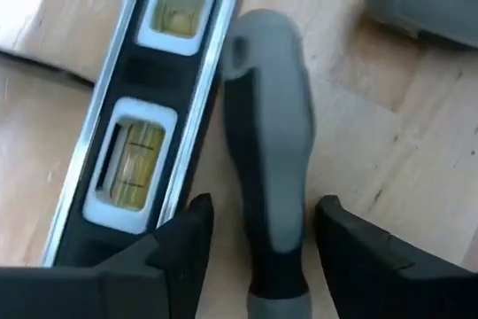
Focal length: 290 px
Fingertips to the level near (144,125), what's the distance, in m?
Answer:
around 0.054 m
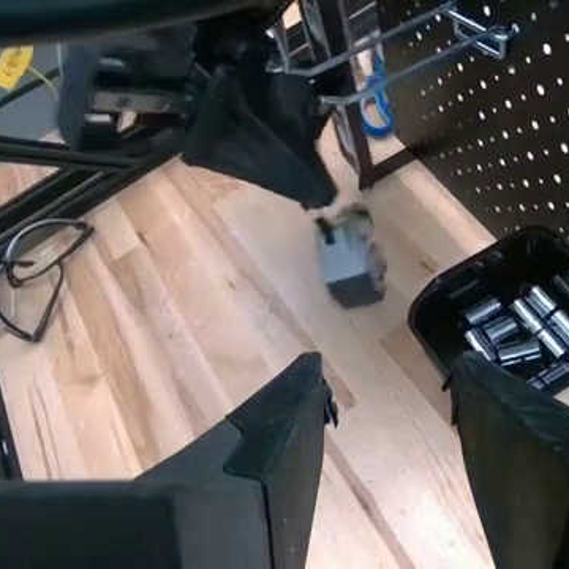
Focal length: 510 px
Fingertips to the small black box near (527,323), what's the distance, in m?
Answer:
around 0.262 m
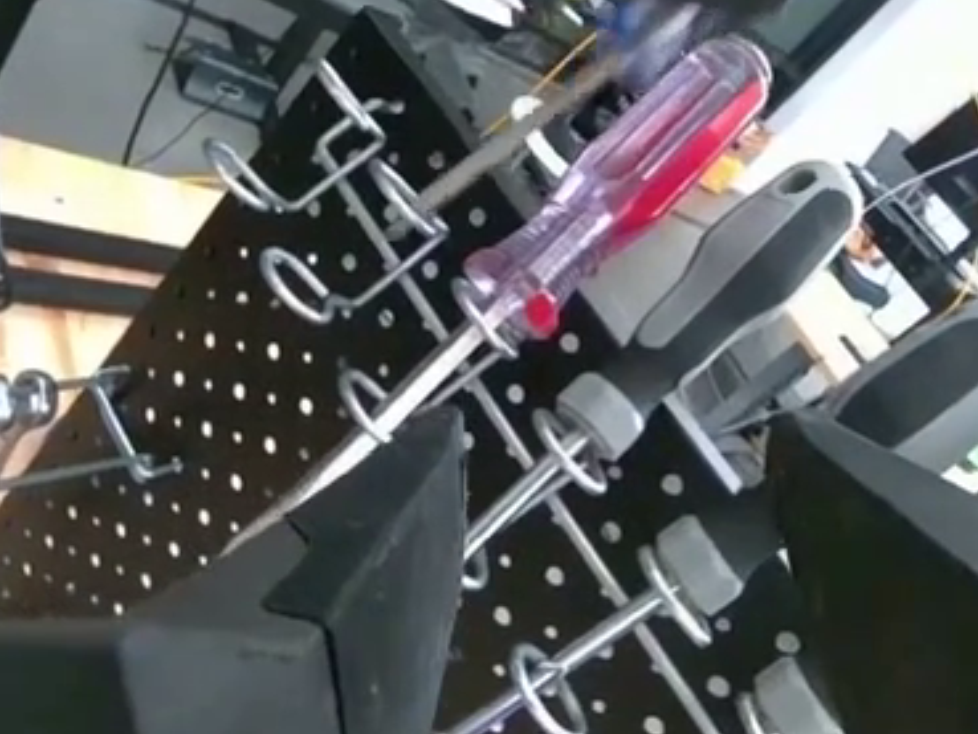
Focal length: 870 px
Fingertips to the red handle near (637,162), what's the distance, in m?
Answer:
around 0.138 m
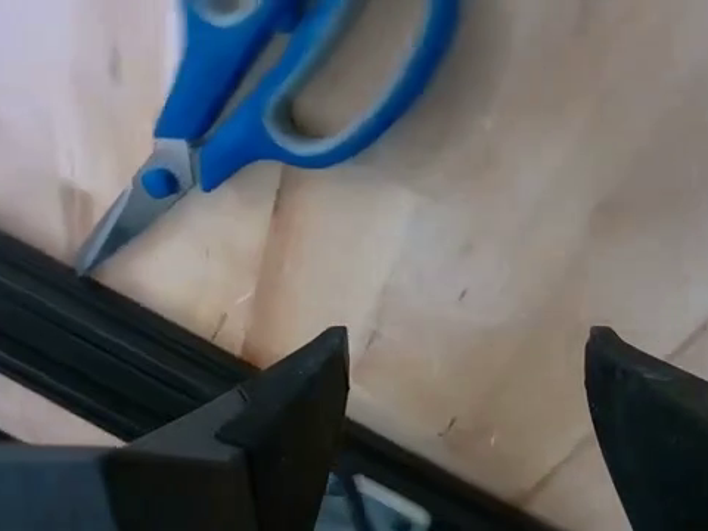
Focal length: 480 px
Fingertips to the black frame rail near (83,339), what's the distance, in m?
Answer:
around 0.190 m
